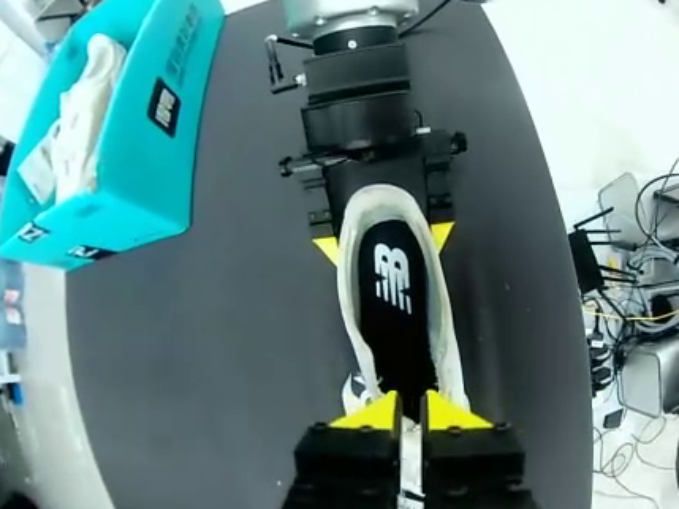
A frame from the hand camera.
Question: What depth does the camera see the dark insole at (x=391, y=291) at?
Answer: 10.7 inches

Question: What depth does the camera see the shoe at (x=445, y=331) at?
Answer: 8.2 inches

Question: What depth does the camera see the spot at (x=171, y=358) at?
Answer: 13.5 inches

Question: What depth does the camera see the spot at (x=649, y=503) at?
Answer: 25.6 inches

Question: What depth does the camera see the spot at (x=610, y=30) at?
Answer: 43.6 inches

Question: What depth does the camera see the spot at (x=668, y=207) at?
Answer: 23.7 inches

